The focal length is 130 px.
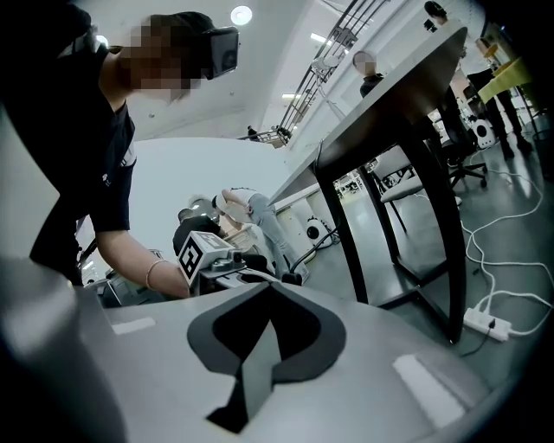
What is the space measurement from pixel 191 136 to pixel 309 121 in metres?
5.318

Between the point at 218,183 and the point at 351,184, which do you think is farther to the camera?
the point at 351,184

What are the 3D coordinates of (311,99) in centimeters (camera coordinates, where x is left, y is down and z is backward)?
(-114.7, -363.4, -310.6)

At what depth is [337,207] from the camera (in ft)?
1.494

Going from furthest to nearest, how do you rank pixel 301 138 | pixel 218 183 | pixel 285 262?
pixel 301 138 > pixel 218 183 > pixel 285 262

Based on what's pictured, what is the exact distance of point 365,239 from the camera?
49.95 inches

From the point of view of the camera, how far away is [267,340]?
0.730 m

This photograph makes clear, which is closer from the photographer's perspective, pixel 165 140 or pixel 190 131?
pixel 165 140

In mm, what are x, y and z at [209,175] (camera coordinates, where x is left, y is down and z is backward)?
(1038, -708, -1955)

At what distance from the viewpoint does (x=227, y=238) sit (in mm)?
1436

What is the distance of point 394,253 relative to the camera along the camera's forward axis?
25.52 inches

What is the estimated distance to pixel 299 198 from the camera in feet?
5.561

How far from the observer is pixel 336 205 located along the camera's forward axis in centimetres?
45.5

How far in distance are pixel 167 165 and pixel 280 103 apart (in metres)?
6.291

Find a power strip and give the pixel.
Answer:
(490, 325)

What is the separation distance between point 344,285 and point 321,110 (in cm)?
387.9

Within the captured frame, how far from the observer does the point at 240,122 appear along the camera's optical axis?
5.792 metres

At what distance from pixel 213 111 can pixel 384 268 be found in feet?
23.265
